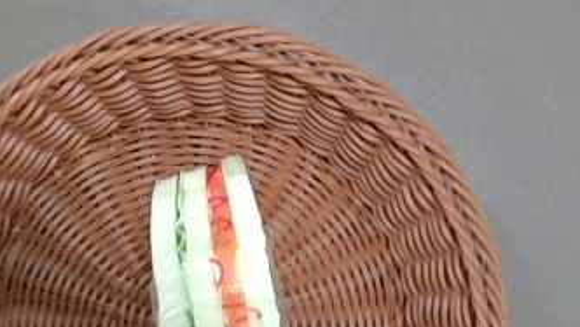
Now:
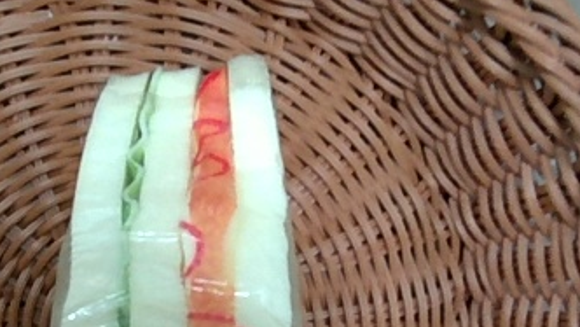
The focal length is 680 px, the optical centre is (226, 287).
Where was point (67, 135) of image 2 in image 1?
[136, 217]
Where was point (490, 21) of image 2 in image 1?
[360, 116]
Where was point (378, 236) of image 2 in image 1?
[331, 241]
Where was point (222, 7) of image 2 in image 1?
[212, 125]
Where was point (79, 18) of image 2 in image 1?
[130, 148]
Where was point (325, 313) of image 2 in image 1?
[308, 294]
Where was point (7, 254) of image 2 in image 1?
[113, 293]
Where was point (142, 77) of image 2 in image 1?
[174, 178]
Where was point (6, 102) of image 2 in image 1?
[97, 205]
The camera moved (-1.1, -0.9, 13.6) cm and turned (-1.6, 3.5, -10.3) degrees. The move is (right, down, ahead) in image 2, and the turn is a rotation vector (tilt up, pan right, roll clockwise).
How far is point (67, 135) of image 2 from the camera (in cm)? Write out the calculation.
In image 1: (136, 217)
Lens distortion: small
Corrected for the turn = (136, 217) rotated by (1.6, -3.5, 10.3) degrees = (109, 178)
Shift in y = 178 - 135 = 43 px
Pixels from centre = 178 - 287 = -109 px
Depth = (focal length * move down - pixels from centre * move ahead) / shift = (680 * (-0.9) - (-109) * 13.6) / 43 = (-612 - (-1482.4)) / 43 = 870.4 / 43 = 20.2 cm
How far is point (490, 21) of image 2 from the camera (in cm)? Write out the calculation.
In image 1: (360, 116)
Lens distortion: small
Corrected for the turn = (360, 116) rotated by (1.6, -3.5, 10.3) degrees = (348, 121)
Shift in x = 348 - 490 = -142 px
Pixels from centre = 348 - 226 = 122 px
Depth = (focal length * move right - pixels from centre * move ahead) / shift = (680 * (-1.1) - 122 * 13.6) / (-142) = (-748 - 1659.2) / (-142) = -2407.2 / (-142) = 17.0 cm
